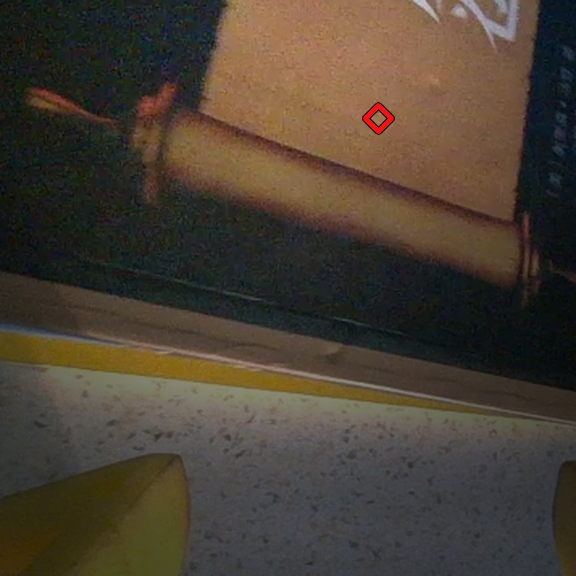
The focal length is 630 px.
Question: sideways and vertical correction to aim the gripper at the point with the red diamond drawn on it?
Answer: right: 1 millimetre, up: 48 millimetres

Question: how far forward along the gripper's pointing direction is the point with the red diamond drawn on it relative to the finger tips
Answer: about 30 millimetres

